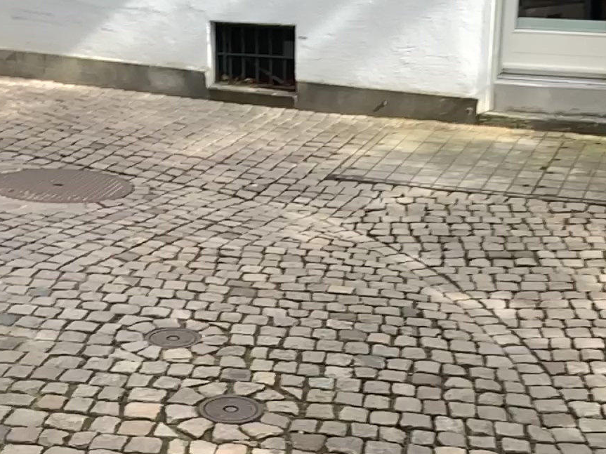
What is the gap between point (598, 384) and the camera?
3616 mm

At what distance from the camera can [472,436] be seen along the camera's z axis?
323 cm

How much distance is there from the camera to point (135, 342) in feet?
12.5

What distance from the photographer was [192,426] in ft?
10.5

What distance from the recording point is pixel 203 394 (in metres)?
3.41

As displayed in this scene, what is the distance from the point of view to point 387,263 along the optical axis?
475 cm

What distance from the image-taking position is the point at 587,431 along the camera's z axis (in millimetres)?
3289

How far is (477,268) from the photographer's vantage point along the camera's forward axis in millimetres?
4728
